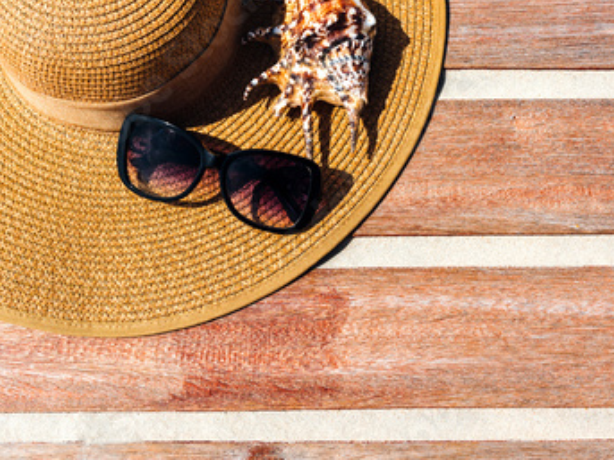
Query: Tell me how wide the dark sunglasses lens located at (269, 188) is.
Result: 6.4 cm.
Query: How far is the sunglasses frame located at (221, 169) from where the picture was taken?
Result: 51.3 cm.
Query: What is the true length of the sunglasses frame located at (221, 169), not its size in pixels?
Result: 14.5 cm.
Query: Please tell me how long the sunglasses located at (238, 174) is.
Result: 14.5 cm.
